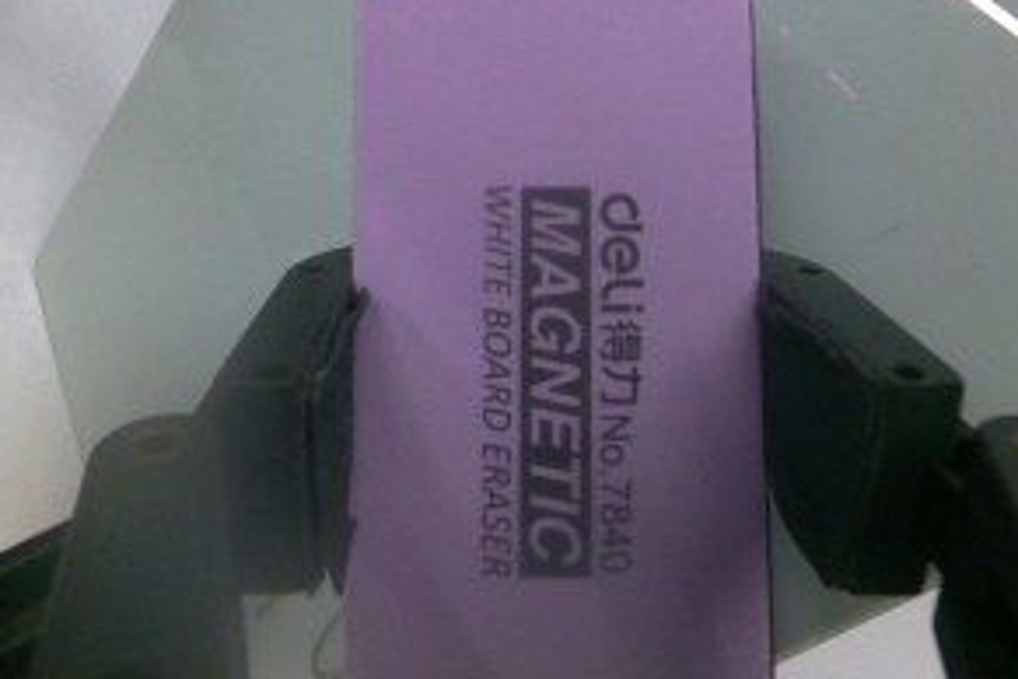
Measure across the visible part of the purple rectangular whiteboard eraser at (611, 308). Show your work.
Physical size: about 4.6 cm
Endpoints: (369, 308), (753, 308)
Size in pixels = 753 - 369 = 384 px
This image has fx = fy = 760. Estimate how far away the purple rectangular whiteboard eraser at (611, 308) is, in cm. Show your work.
Depth = focal length * physical size / size in pixels = 760 * 4.6 / 384 = 9.1 cm
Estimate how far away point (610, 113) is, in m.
0.092
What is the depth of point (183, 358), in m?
0.208
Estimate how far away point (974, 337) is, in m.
0.104
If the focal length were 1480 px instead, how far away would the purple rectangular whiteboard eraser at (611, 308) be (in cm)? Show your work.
Depth = focal length * physical size / size in pixels = 1480 * 4.6 / 384 = 17.7 cm
